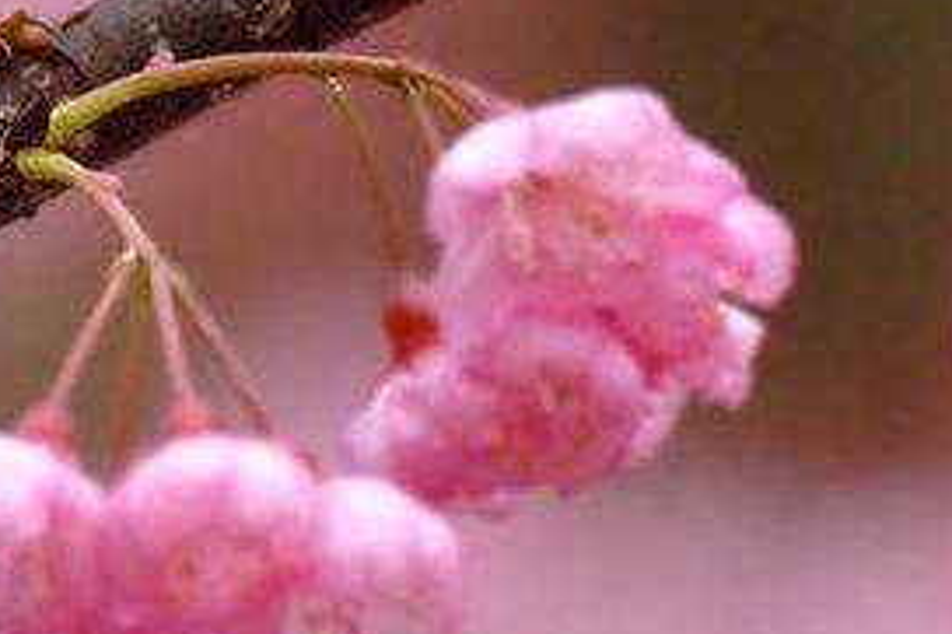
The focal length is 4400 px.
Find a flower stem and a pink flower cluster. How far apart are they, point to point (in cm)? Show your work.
Flower stem: at (260, 68), depth ≈ 33.5 cm
Pink flower cluster: at (173, 565), depth ≈ 32.0 cm
Difference in the image plane ≈ 3.7 cm
Depth difference = 33.5 − 32.0 = 1.5 cm
Straight-line distance = √(difference in the image plane² + depth difference²) = √(3.7² + 1.5²) = 4.0 cm
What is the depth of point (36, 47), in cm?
39.0
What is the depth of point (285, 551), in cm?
32.2
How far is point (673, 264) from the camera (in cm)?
32.5
